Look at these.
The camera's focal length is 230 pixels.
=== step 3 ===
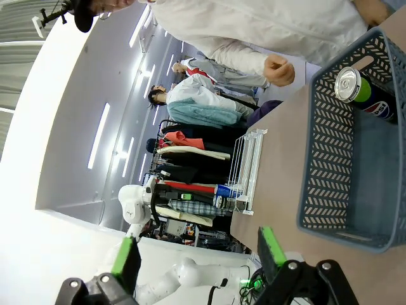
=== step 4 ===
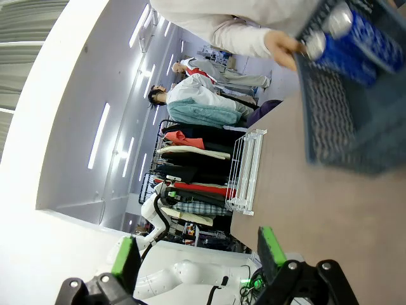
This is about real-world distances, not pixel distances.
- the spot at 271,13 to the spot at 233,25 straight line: 11.9 cm
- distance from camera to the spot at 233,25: 60.0 cm
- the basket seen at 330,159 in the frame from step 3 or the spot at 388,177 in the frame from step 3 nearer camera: the spot at 388,177 in the frame from step 3
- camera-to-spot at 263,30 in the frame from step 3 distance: 56.3 cm
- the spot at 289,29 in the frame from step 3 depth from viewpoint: 53.9 cm
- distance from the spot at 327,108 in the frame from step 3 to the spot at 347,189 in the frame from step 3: 17.4 cm
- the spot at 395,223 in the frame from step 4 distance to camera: 26.7 cm
